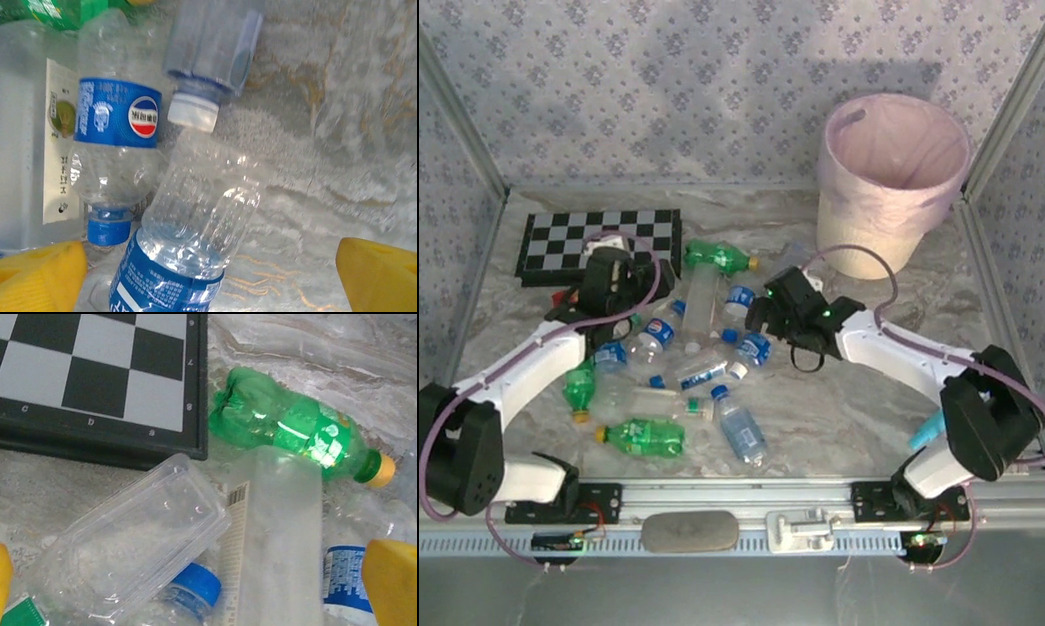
Lateral shift needed to align the end effector with the chessboard at x=41, y=322? A rough figure will do. Tell me briefly. 97 millimeters to the left or so.
Along the viewing direction, how far away is the chessboard at x=41, y=322? A rough figure will do. Tell me briefly. Roughly 237 millimeters from the viewpoint.
tell me up or down in the wrist image to point at the chessboard at x=41, y=322
Answer in a sentence. The answer is up.
